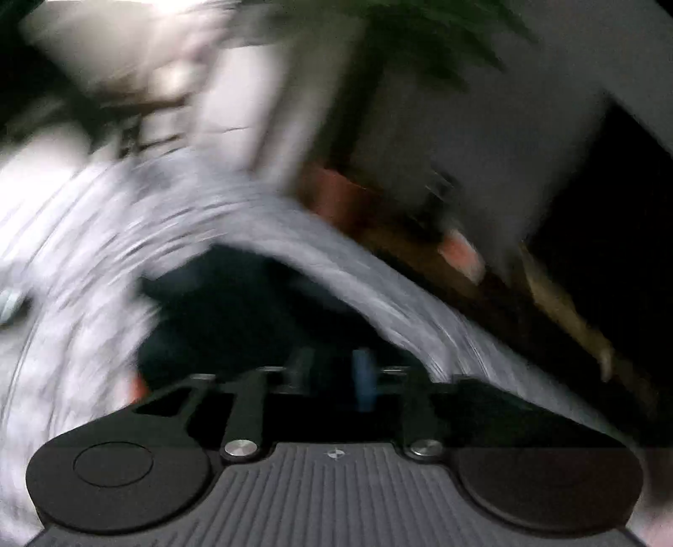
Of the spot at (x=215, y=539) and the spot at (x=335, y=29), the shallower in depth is the spot at (x=215, y=539).
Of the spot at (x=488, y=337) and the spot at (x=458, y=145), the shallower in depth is the spot at (x=488, y=337).
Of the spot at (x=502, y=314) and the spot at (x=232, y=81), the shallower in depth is the spot at (x=502, y=314).
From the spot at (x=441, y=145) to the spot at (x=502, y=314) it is 0.64 metres.
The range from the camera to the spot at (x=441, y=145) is 1.03 metres.
